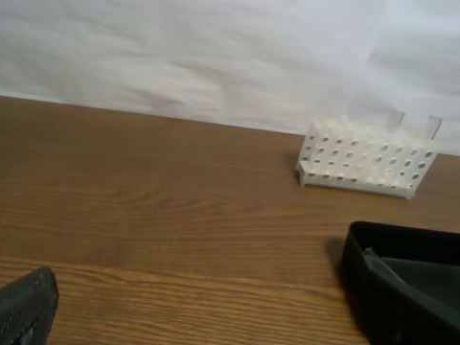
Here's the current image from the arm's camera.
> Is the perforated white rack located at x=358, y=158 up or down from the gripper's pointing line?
Down
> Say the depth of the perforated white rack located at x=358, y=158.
Approx. 46.5cm
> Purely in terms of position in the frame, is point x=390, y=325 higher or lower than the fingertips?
Lower
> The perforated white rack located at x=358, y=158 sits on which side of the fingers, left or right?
Right
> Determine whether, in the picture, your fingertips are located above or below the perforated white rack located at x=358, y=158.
Below
